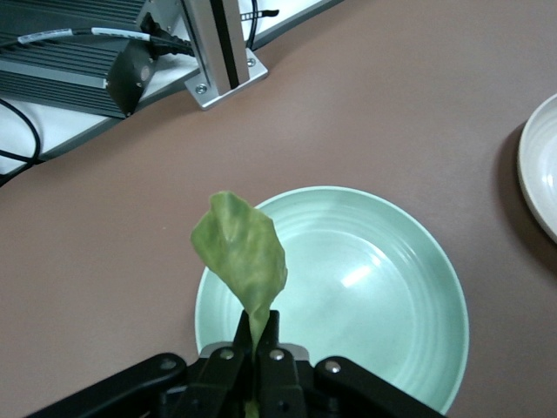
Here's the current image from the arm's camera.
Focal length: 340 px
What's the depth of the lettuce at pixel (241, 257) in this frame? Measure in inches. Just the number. 5.4
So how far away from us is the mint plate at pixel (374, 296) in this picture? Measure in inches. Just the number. 10.4
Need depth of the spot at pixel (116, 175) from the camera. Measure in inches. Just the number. 12.5
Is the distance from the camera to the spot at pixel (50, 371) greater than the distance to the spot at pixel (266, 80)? No
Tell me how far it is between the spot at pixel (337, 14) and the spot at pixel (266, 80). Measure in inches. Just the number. 4.8
